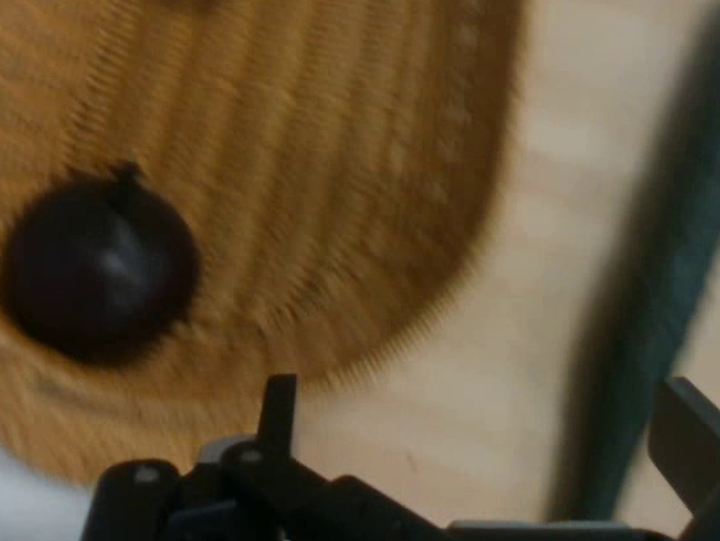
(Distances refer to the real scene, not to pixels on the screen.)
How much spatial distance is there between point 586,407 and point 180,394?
18.9 cm

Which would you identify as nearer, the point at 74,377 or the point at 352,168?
the point at 74,377

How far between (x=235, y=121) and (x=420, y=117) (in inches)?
3.78

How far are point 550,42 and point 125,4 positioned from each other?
0.758ft

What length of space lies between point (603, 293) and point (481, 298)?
2.38 inches

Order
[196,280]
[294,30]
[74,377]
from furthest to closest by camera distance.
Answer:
[294,30], [196,280], [74,377]

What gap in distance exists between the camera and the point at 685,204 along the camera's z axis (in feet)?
1.273

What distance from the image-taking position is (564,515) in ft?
1.193

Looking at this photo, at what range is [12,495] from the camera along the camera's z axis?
352mm

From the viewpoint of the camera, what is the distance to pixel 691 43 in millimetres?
442

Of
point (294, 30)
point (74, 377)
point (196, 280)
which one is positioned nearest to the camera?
point (74, 377)

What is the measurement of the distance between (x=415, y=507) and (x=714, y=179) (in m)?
0.209

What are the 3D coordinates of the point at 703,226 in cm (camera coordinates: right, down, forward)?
(16.2, -2.1, 38.2)

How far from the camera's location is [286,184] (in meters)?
0.402

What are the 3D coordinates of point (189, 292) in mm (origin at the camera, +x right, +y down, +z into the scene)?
(-80, 10, 371)

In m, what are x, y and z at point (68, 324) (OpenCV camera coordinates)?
(-0.124, 0.023, 0.338)

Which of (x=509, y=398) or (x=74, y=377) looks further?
(x=509, y=398)

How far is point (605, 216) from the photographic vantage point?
41.1 cm

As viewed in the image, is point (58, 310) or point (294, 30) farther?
point (294, 30)

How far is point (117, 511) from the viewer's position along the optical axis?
0.369ft

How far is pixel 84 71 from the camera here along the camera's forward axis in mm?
407

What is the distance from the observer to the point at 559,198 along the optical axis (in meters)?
0.413

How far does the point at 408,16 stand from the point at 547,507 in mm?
261
